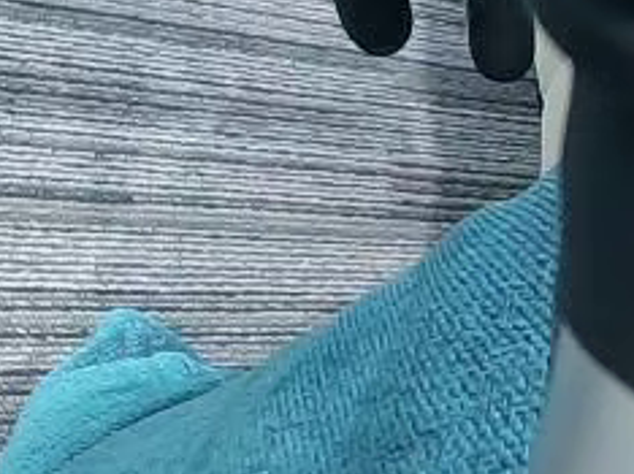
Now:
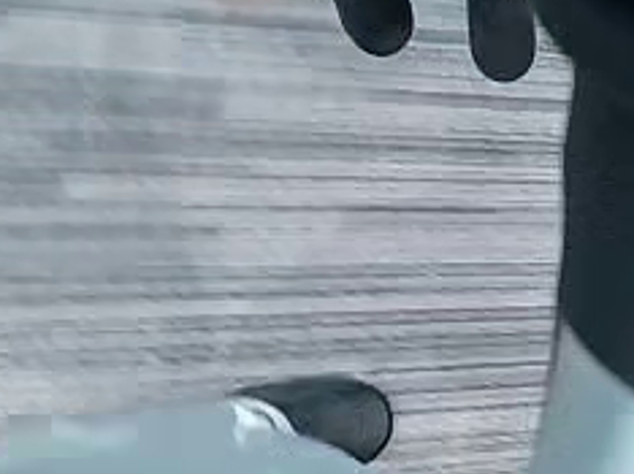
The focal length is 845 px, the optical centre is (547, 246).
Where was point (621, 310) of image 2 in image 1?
on the gripper
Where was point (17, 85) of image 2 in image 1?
out of view
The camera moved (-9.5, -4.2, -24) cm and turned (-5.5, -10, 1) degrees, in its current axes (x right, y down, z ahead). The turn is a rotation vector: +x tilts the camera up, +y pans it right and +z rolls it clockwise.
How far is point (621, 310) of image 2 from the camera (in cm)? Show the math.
Same point in image 1: it moves with the camera, so can't triangulate
Depth by eye ≈ 6.2 cm
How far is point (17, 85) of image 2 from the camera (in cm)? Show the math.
Same point in image 1: out of view, so can't triangulate
Depth by eye ≈ 56.7 cm
